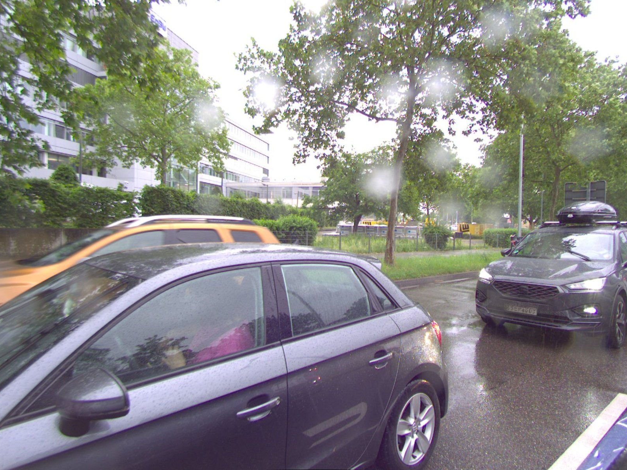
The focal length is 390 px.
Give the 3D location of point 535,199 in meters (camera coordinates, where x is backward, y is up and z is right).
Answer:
(-44.73, 3.96, 25.70)

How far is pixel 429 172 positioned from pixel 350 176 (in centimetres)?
1917

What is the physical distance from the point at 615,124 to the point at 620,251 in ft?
60.3

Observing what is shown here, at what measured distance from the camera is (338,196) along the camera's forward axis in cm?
3285

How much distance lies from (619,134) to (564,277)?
24604 mm

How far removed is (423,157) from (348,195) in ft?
55.5

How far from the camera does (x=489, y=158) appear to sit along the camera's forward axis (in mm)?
24876

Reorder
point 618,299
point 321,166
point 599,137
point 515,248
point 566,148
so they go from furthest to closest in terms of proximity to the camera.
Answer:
point 566,148
point 599,137
point 321,166
point 515,248
point 618,299

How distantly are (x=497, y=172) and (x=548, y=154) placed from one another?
129 inches

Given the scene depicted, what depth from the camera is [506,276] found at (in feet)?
18.3

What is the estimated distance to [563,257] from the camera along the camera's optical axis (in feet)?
19.7

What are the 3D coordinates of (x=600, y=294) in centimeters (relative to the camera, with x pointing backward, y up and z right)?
(-491, -72, 365)

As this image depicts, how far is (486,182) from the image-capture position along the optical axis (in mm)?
25505

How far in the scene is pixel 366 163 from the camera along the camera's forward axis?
35.6m

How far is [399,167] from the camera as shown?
17381 mm

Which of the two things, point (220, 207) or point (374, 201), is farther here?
point (374, 201)

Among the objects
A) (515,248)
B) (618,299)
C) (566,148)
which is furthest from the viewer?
(566,148)

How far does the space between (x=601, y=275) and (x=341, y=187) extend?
95.3ft

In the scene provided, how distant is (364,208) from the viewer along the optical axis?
33.5 m

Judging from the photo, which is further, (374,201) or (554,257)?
(374,201)

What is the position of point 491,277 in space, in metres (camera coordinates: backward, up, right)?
(-5.89, -0.61, 2.72)

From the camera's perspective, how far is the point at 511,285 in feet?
18.4

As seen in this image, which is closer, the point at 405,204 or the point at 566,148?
the point at 566,148
